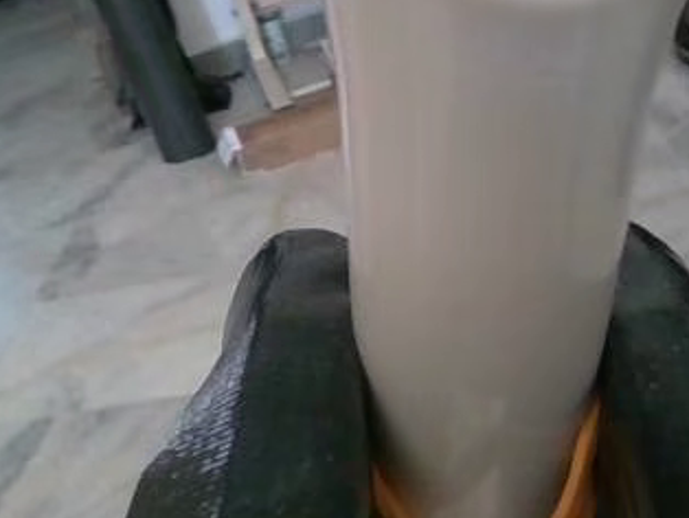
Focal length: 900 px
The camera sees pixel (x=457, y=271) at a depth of 2.4 in.
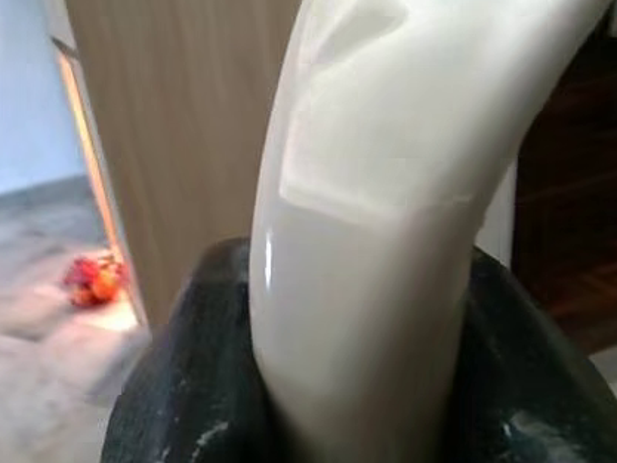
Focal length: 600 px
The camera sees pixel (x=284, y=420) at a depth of 2.5 in.
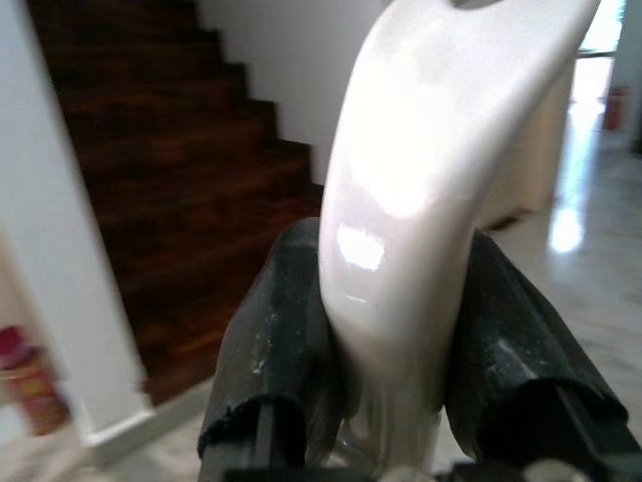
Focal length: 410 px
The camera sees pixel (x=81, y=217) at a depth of 32.2 in.
